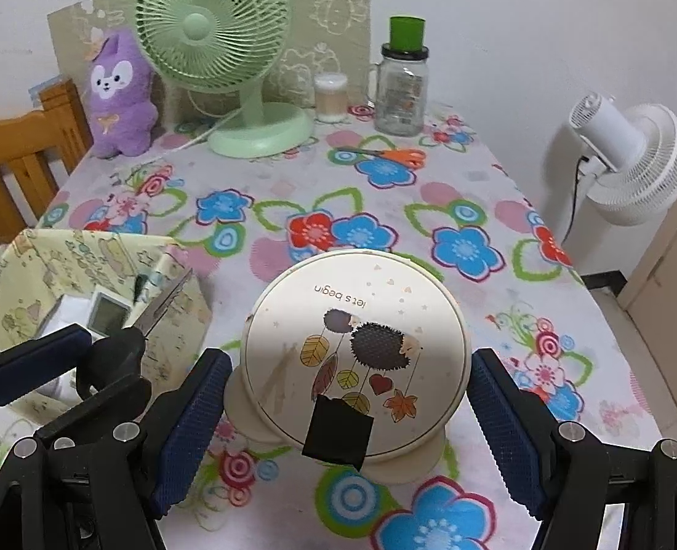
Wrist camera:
How much extra depth does the white fan at pixel column 629, row 161 have over the green fan at pixel column 217, row 26?
(a) 32.6 inches
(b) 8.3 inches
(c) 13.1 inches
(d) 20.6 inches
Answer: b
what depth is the green lid at pixel column 407, row 34 at
(a) 37.1 inches
(b) 12.2 inches
(c) 25.6 inches
(d) 17.7 inches
Answer: d
At what distance from the camera does the yellow fabric box at pixel column 63, row 278 appear?
(a) 2.9 inches
(b) 7.6 inches
(c) 12.3 inches
(d) 4.7 inches
Answer: c
Looking at this photo, would you say the purple plush at pixel column 119, row 99 is nearer to the camera than point column 204, row 526?
(a) Yes
(b) No
Answer: b
Determine the distance from the green fan at pixel column 217, row 26 to the yellow fabric box at pixel column 63, row 278.
(a) 5.8 inches
(b) 12.6 inches
Answer: b
